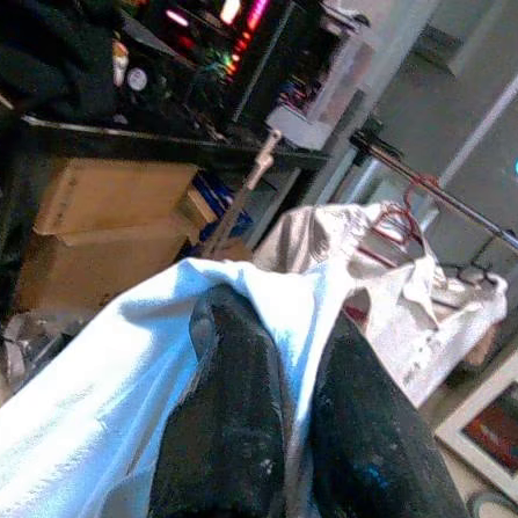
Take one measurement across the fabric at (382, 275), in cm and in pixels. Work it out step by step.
Real size ≈ 40.0 cm
Opposite edges: (306, 207), (468, 351)
Size in pixels = √((468 − 306)² + (351 − 207)²) = 217 px
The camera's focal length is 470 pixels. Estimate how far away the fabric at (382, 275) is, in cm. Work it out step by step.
Distance = focal length × real size ÷ size in pixels = 470 × 40.0 ÷ 217 = 86.6 cm
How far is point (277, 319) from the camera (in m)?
0.08
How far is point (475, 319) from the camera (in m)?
0.83
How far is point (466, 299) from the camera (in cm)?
82.4
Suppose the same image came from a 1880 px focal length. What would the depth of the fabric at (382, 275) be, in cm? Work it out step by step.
Distance = focal length × real size ÷ size in pixels = 1880 × 40.0 ÷ 217 = 346.5 cm
